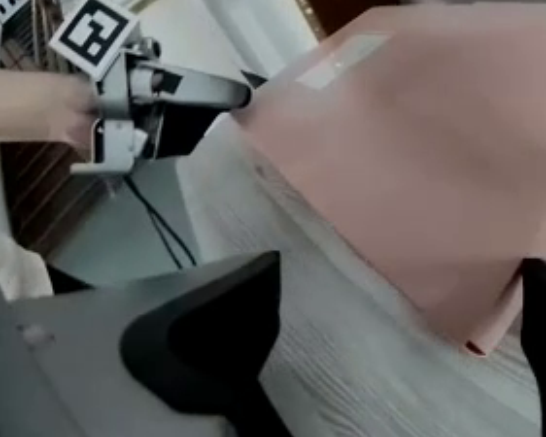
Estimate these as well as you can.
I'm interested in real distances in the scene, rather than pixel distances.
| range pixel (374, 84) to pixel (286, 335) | 0.168 m |
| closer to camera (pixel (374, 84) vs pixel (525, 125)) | Pixel (525, 125) |
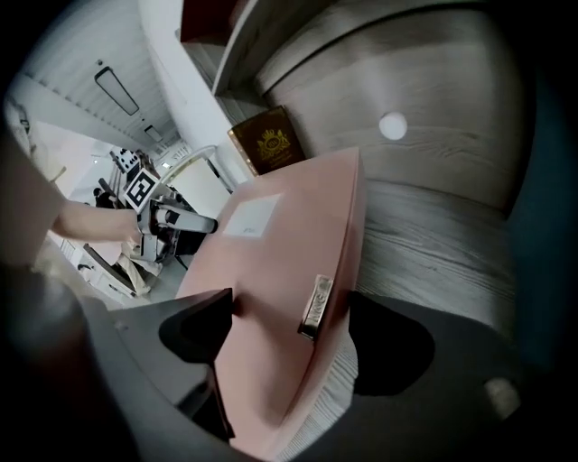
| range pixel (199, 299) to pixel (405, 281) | 0.203 m |
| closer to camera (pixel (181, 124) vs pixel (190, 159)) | Pixel (190, 159) |
